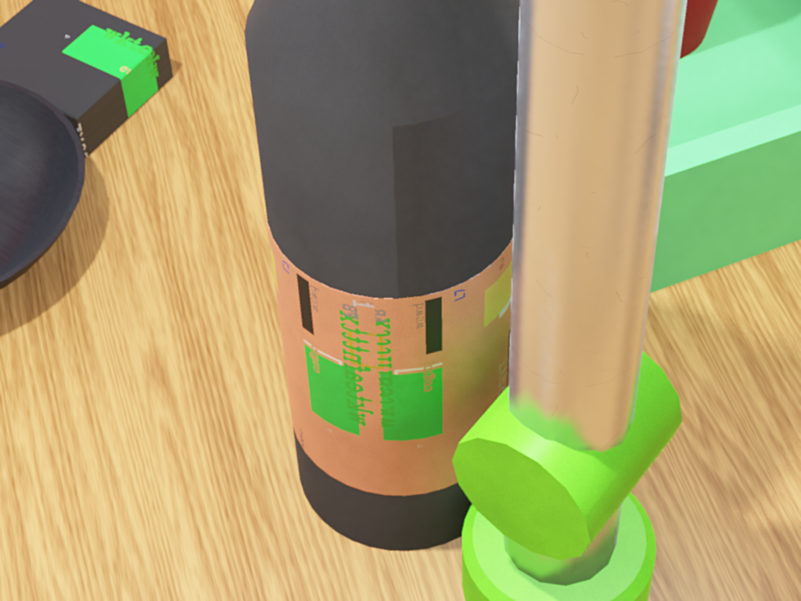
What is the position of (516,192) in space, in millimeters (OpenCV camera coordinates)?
(33, -31, 466)

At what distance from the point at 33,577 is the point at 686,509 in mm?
263

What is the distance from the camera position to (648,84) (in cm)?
41.8

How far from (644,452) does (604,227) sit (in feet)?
0.409

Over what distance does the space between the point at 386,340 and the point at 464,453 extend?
4.7cm

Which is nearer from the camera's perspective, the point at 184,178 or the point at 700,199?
the point at 700,199

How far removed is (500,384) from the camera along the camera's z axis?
1.973ft

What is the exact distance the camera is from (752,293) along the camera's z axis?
0.733 m

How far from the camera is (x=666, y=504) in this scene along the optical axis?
0.662 m

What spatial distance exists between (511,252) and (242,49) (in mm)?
340

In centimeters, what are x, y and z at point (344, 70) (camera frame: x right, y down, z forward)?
(-1.6, -6.6, 46.9)

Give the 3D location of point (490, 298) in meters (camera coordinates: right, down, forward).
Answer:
(0.030, -0.001, 0.554)

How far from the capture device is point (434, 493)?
622 millimetres

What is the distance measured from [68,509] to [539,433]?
229mm

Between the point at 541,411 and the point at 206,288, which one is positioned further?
the point at 206,288

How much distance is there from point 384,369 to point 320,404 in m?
0.043

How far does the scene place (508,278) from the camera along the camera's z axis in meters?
0.560

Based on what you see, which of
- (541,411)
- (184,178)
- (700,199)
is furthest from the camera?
(184,178)

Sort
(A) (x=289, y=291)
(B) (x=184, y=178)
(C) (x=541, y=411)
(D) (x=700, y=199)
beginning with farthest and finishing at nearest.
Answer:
(B) (x=184, y=178) → (D) (x=700, y=199) → (A) (x=289, y=291) → (C) (x=541, y=411)

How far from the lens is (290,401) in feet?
2.063

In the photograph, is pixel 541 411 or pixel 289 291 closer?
pixel 541 411

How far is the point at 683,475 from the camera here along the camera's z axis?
0.671 metres

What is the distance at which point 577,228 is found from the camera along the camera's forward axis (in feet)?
1.492
